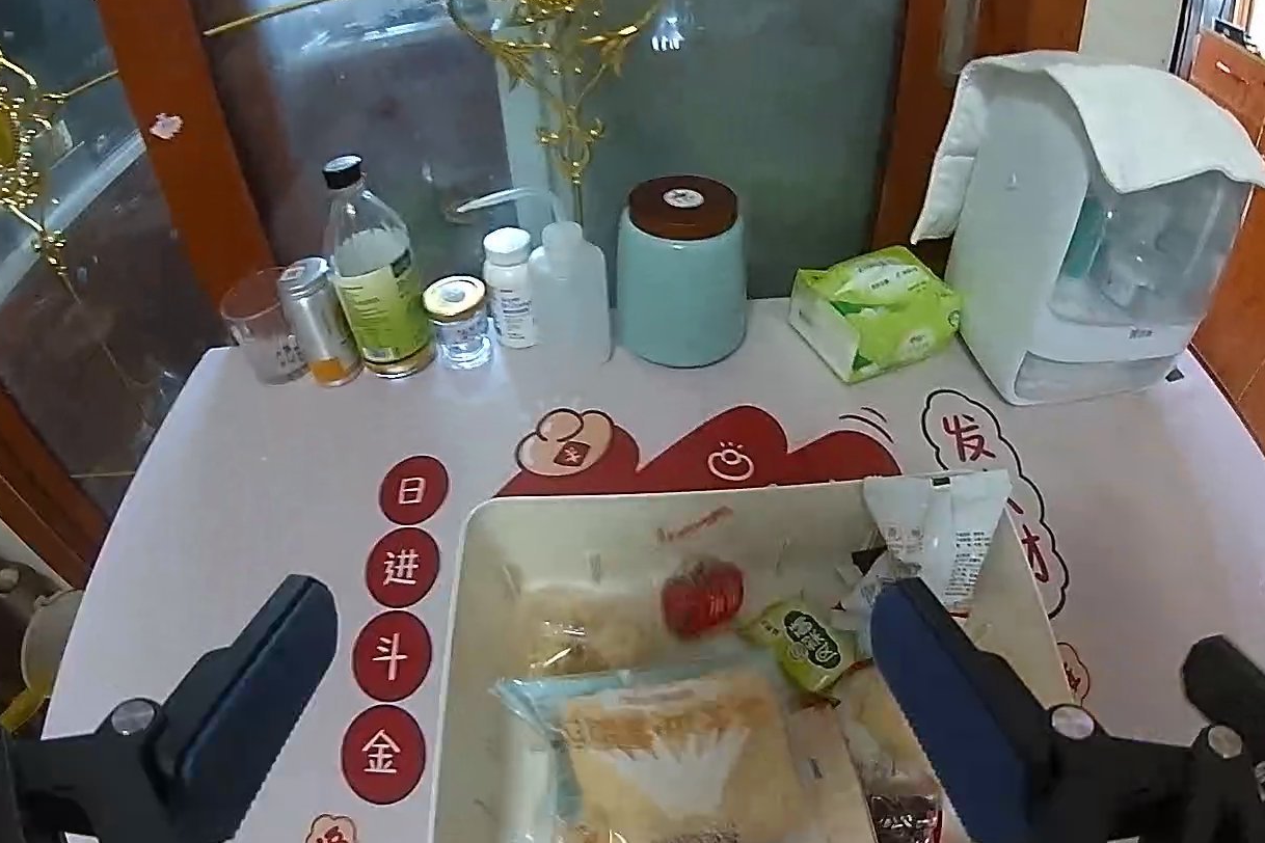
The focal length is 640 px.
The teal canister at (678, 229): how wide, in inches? Roughly 4.0 in
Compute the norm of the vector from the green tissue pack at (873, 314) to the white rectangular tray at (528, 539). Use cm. Roughly 32.5 cm
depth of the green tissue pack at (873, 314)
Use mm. Roughly 480 mm
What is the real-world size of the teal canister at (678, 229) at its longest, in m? Roughly 0.158 m
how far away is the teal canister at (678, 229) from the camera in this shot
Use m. Roughly 0.462 m
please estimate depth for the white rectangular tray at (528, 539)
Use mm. Roughly 368 mm
